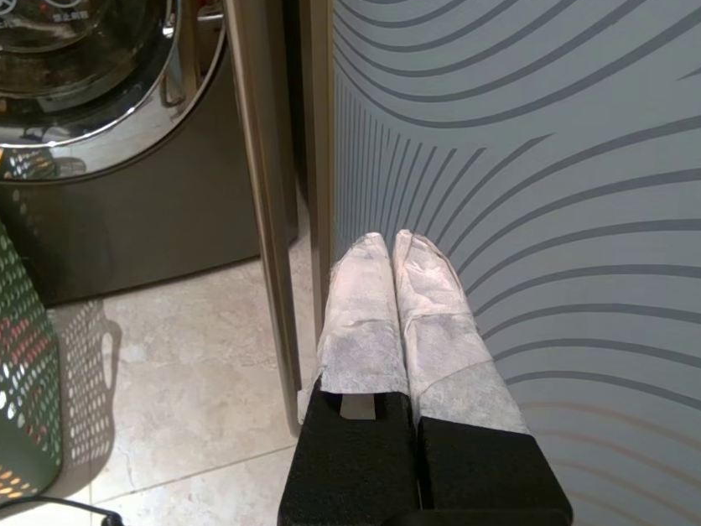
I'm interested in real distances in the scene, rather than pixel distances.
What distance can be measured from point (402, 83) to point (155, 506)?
0.70 m

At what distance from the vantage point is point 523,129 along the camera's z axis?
19.7cm

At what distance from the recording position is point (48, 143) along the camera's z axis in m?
0.71

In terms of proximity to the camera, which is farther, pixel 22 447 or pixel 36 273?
pixel 36 273

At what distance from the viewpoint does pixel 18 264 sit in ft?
2.50

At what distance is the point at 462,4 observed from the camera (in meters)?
0.21

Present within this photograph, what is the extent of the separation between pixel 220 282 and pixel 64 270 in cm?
25.5

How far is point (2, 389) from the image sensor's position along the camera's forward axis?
1.990ft

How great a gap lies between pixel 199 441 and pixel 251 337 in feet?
0.63

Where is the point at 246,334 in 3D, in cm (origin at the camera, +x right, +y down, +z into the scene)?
(-18.0, 12.0, 92.8)

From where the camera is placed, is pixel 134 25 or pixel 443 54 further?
pixel 134 25

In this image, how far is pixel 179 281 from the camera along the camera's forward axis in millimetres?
992

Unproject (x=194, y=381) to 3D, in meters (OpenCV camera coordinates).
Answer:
(-0.252, 0.189, 0.870)

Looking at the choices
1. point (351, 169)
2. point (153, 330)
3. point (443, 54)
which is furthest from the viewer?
point (153, 330)

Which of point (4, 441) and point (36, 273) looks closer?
point (4, 441)

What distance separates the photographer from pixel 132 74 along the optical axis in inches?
27.57

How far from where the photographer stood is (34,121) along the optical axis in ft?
2.30

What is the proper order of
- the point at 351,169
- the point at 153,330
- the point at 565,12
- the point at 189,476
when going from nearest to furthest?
the point at 565,12
the point at 351,169
the point at 189,476
the point at 153,330

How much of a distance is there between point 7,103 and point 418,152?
62.1 centimetres

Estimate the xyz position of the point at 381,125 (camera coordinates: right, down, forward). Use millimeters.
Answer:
(18, -84, 331)

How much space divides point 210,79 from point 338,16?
43.3 cm

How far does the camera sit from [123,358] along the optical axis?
35.15 inches

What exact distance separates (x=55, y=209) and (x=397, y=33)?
69.5 cm
